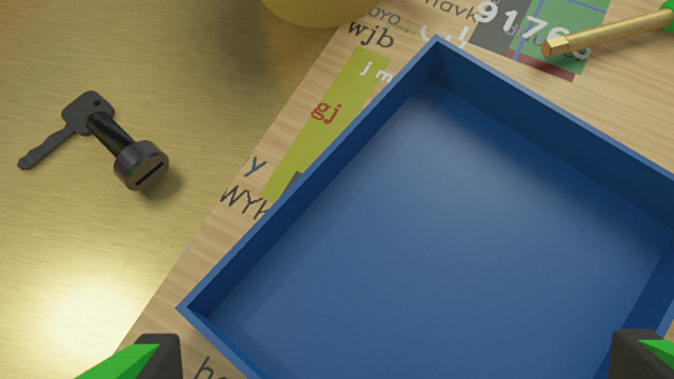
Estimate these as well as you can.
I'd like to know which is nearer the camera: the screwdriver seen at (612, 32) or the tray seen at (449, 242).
The tray

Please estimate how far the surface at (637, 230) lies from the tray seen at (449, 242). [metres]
0.084 metres

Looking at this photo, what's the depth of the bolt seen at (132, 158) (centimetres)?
20.2 centimetres

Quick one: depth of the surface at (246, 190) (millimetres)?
219 millimetres

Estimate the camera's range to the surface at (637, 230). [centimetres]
20.5 centimetres

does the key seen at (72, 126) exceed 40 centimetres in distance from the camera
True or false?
False

